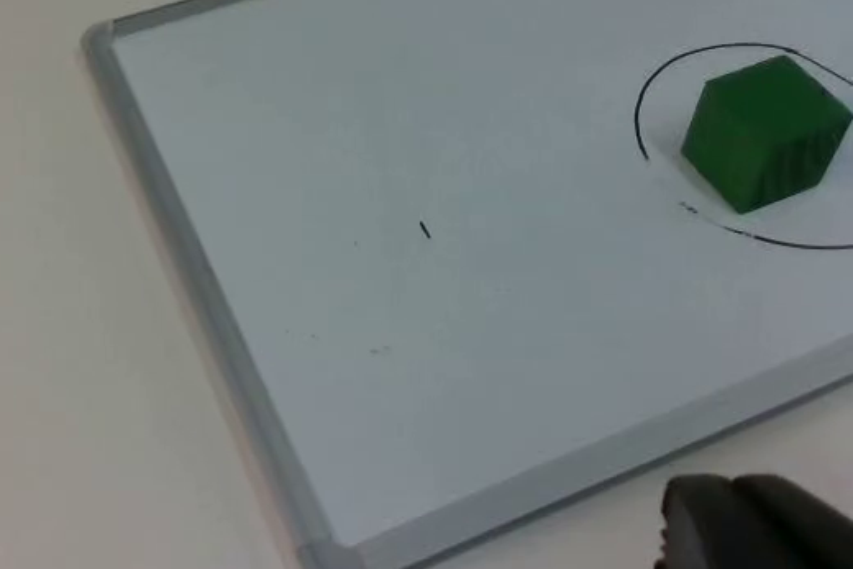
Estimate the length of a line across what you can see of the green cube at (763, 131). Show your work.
True size ≈ 7.6 cm
Opposite edges: (711, 79), (817, 184)
Size in the image = √((817 - 711)² + (184 - 79)²) = 149 px
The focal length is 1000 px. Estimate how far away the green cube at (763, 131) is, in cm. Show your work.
Distance = focal length · true size / size in the image = 1000 · 7.6 / 149 = 51.0 cm
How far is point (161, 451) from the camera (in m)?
0.43
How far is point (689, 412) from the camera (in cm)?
43.1
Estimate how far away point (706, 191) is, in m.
0.51
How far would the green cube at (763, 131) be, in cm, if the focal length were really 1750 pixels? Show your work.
Distance = focal length · true size / size in the image = 1750 · 7.6 / 149 = 89.3 cm
